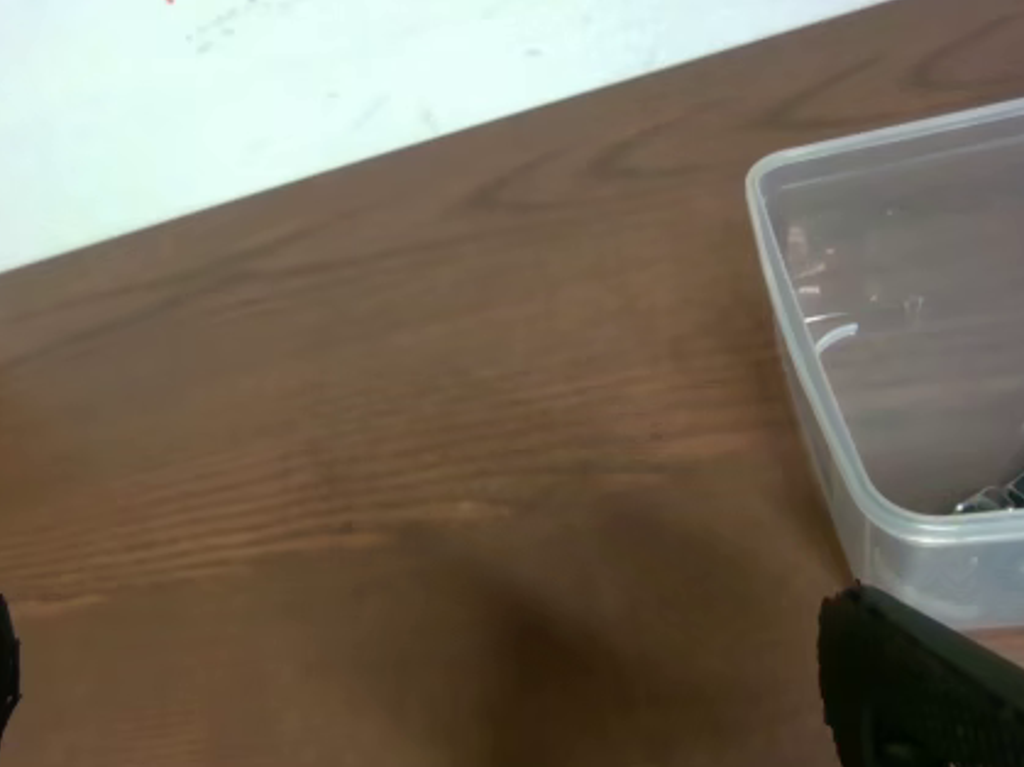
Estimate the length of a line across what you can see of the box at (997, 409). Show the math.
True size ≈ 20.2 cm
Edges: (978, 112), (1012, 623)
Size in the image = √((1012 - 978)² + (623 - 112)²) = 512 px
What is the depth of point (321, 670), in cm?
35.5
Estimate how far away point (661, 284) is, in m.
0.452
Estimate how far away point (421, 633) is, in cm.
35.3
